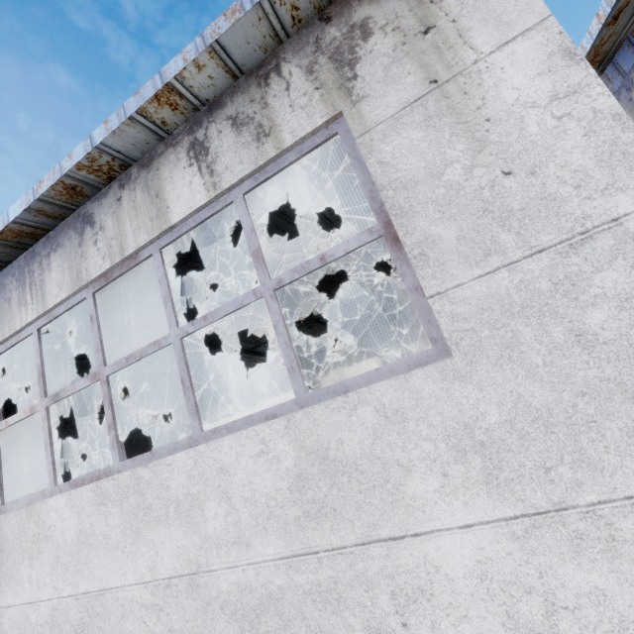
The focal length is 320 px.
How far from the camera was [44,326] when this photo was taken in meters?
4.00

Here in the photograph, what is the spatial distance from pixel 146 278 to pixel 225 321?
5517 mm

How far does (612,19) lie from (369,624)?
720cm

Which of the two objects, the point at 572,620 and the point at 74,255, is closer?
the point at 572,620

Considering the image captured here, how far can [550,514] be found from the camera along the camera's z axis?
1.75 metres

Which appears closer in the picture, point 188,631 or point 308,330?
point 188,631

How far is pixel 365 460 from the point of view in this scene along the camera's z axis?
7.15 feet

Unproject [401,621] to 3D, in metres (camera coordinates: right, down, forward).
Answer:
(0.53, 1.91, 1.98)

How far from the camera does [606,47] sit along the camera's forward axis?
4664mm

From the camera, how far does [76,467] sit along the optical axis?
12758 millimetres

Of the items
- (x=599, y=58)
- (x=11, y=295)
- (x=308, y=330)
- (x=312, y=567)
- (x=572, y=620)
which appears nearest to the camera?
(x=572, y=620)

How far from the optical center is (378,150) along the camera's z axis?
94.1 inches

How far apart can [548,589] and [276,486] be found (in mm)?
1720

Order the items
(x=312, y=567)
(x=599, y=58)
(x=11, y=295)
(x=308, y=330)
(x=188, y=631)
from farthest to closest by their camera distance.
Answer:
(x=308, y=330), (x=599, y=58), (x=11, y=295), (x=188, y=631), (x=312, y=567)

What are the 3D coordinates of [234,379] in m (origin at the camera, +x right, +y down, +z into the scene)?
(-5.33, 4.05, 20.42)

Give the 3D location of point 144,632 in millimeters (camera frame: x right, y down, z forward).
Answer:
(-1504, 2745, 2758)

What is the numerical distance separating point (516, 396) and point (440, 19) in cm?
269

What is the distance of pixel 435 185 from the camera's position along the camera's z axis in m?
2.20

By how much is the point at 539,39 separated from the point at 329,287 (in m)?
10.1

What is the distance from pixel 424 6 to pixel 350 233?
5.38 metres

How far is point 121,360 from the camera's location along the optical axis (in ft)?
10.9

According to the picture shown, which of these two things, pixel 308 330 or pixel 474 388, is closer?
pixel 474 388

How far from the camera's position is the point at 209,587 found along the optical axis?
2.55m
